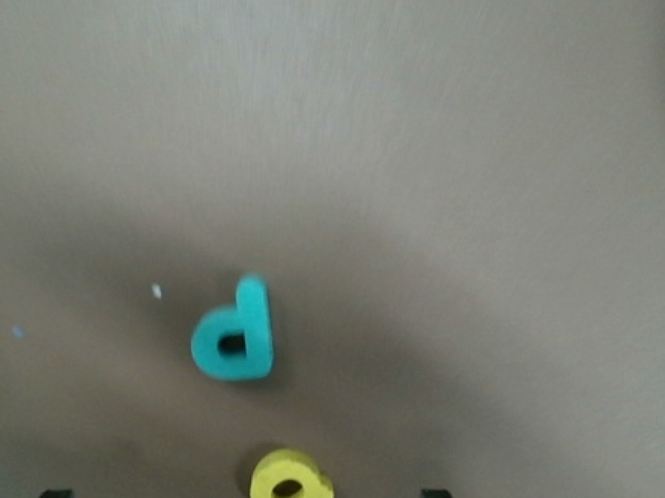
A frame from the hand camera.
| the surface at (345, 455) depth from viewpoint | 7.8 inches. |
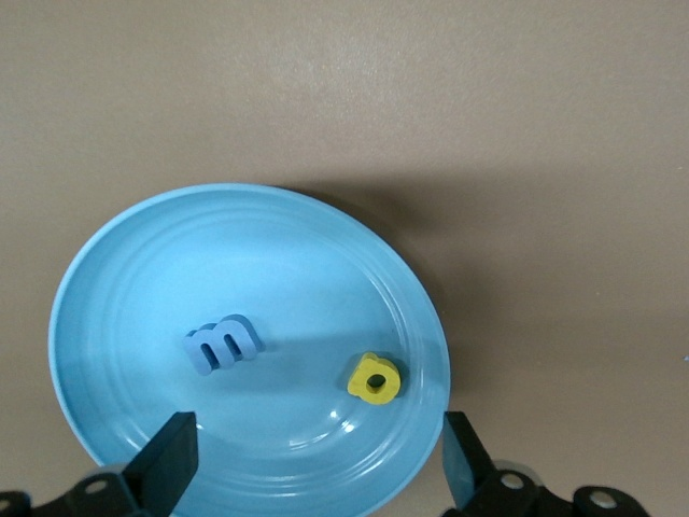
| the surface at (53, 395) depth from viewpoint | 9.6 inches. |
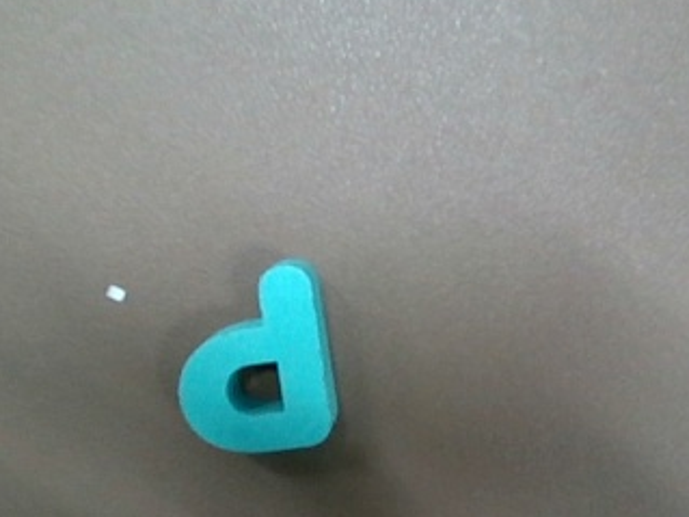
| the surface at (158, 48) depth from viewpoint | 5.7 inches. |
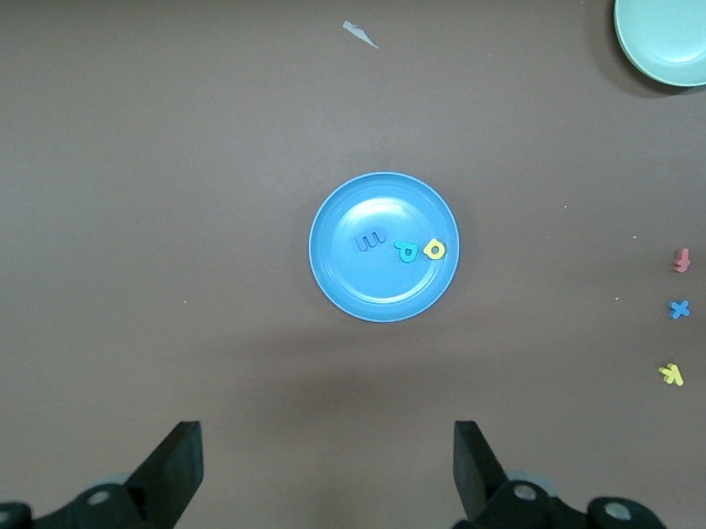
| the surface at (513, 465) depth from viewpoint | 24.5 inches. |
